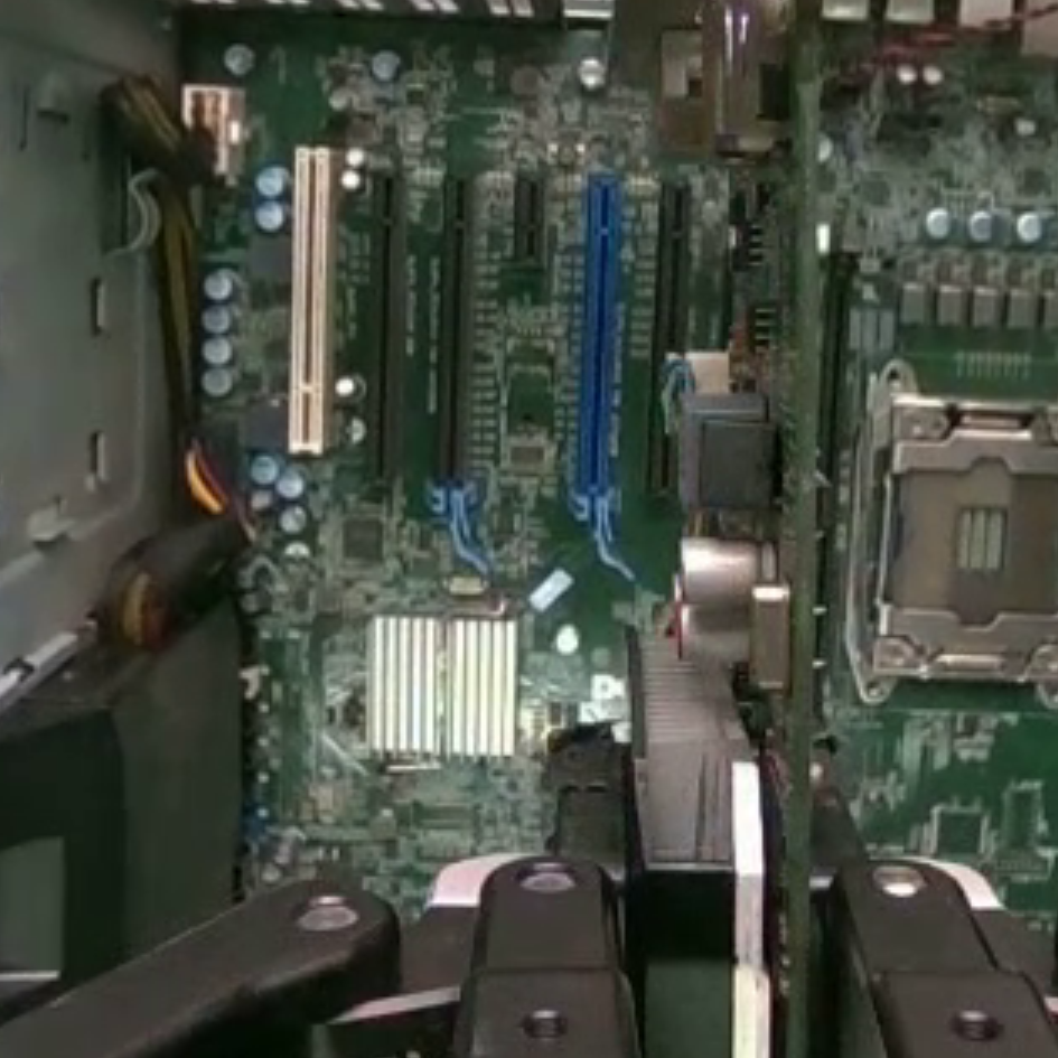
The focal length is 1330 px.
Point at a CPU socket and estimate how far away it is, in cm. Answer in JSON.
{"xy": [975, 572], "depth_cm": 39.0}
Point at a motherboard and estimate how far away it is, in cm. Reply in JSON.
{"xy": [498, 297], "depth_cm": 38.1}
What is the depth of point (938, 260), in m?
0.382
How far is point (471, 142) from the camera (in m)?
0.377
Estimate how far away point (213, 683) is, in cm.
34.6
